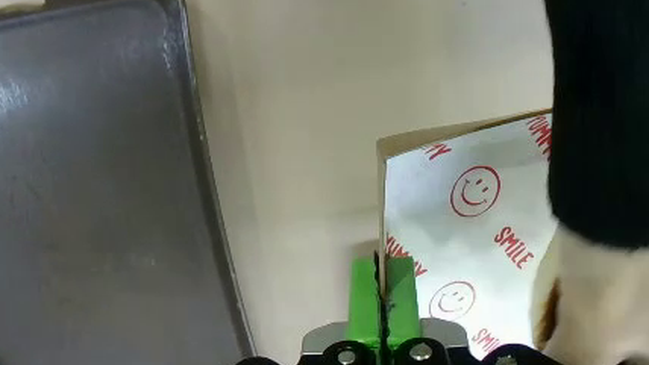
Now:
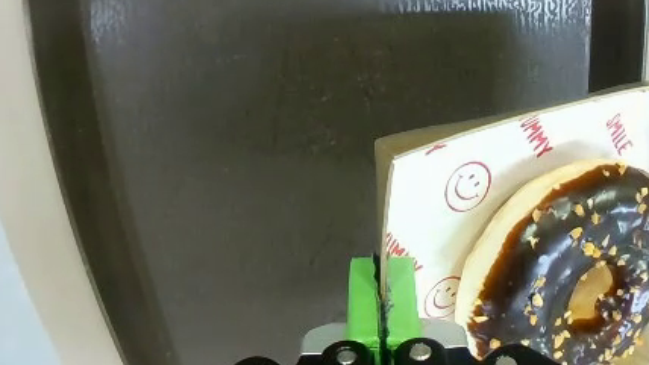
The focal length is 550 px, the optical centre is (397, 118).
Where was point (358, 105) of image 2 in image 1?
[37, 153]
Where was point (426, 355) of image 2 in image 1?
on the gripper
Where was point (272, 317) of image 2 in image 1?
[24, 299]
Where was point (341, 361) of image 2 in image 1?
on the gripper
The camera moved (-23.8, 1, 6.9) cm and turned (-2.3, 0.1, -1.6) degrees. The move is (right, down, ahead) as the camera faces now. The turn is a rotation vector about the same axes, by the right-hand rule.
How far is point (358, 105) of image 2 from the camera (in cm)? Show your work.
In image 1: (37, 153)
Lens distortion: too large to triangulate
Estimated depth ≈ 26.5 cm
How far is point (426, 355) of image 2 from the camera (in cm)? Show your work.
In image 1: it moves with the camera, so can't triangulate
Estimated depth ≈ 9.9 cm
